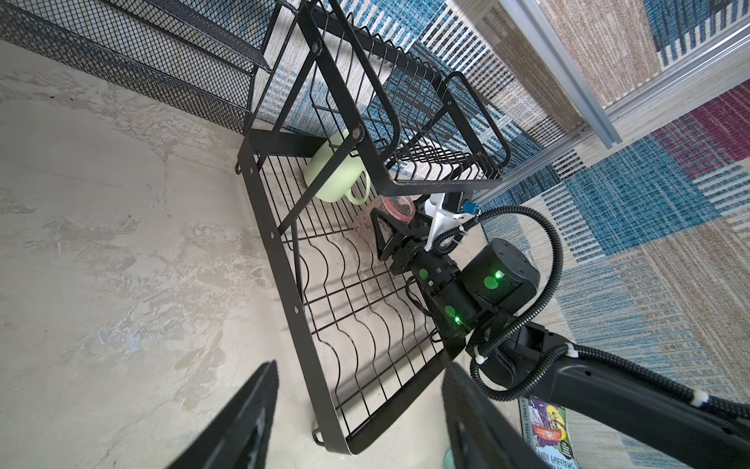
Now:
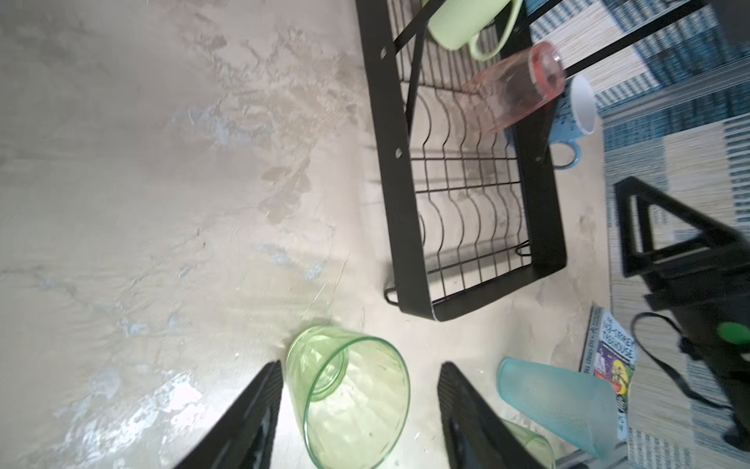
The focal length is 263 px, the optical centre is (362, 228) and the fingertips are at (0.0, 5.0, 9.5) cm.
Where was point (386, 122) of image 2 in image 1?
[283, 284]
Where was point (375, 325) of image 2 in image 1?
out of view
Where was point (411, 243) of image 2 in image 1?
[319, 387]
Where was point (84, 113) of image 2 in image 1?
out of view
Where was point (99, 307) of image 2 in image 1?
out of view
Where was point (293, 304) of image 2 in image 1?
out of view
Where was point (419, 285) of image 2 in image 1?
[332, 423]
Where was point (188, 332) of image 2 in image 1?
out of view
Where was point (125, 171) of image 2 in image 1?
[27, 419]
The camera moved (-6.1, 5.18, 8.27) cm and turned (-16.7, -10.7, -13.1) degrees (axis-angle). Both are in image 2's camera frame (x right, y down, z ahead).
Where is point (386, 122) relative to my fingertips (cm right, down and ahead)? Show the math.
In image 1: (283, 284)
Lens distortion: small, but non-square pixels can throw off triangulation
Estimated depth ≈ 27.1 cm
Right of the camera ≈ 2.4 cm
Down from the camera ≈ -10.2 cm
From the fingertips = (right, down, depth) − fingertips = (2.4, -10.2, 27.1) − (0.0, 5.0, 9.5) = (2.4, -15.2, 17.6) cm
Would the fingertips close on that exact spot? no
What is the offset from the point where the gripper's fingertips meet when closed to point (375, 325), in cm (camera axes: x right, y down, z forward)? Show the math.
In image 1: out of view, so can't triangulate
Estimated depth ≈ 29.3 cm
Right of the camera ≈ 1.4 cm
Down from the camera ≈ 10.2 cm
From the fingertips = (right, down, depth) − fingertips = (1.4, 10.2, 29.3) − (0.0, 5.0, 9.5) = (1.4, 5.2, 19.8) cm
Would the fingertips close on that exact spot? no
